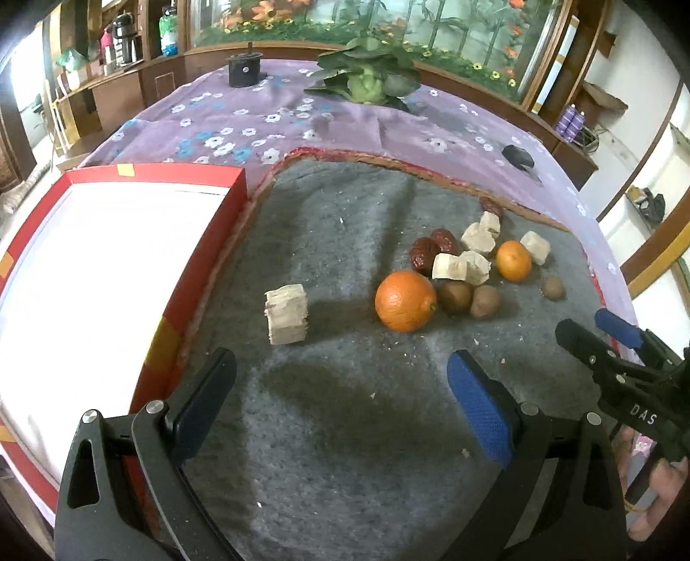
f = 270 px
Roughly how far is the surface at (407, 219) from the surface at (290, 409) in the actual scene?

16.4 cm

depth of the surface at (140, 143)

23.6 cm

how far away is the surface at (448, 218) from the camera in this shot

22.0 cm

